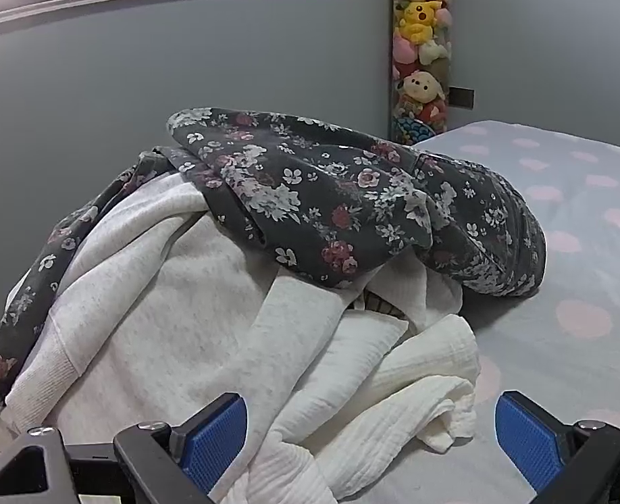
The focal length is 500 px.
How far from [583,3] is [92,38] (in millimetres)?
1845

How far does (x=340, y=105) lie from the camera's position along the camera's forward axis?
6.916 ft

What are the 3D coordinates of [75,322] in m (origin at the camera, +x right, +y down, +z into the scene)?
(-0.173, 0.049, 0.336)

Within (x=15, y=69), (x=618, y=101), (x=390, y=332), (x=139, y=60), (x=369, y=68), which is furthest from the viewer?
(x=369, y=68)

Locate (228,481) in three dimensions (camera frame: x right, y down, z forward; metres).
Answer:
(-0.054, 0.141, 0.287)

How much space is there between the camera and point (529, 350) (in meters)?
0.469

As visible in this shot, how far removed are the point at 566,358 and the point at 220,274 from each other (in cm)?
34.8

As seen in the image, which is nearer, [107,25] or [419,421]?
[419,421]

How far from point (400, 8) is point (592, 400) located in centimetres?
216.8

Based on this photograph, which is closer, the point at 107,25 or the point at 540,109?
the point at 107,25

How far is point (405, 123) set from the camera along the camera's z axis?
236.3 centimetres

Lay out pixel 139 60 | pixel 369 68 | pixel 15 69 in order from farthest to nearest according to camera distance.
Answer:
pixel 369 68, pixel 139 60, pixel 15 69

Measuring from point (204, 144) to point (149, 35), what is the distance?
1.176 meters

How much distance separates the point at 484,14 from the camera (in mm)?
2035

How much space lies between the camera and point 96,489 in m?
0.091

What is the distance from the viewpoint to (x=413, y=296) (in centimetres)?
44.3

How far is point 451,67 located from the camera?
226.6cm

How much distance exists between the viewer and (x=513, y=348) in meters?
0.477

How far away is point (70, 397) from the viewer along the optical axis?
0.326m

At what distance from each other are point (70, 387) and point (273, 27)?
5.431ft

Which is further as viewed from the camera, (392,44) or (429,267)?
(392,44)

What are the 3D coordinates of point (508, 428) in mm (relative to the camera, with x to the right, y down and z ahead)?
(55, 50, 128)

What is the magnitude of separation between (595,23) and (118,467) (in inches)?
86.97
